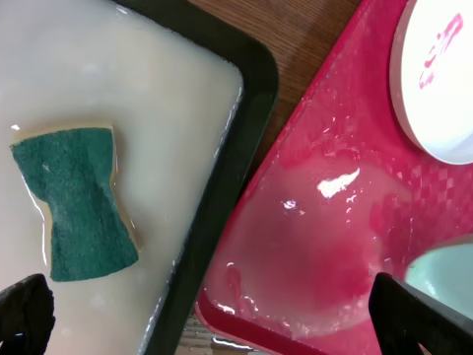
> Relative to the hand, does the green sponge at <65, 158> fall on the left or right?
left
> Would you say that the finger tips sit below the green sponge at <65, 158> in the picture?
yes
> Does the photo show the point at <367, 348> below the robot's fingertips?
yes
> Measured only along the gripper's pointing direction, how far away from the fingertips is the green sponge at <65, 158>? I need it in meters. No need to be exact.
0.09 m
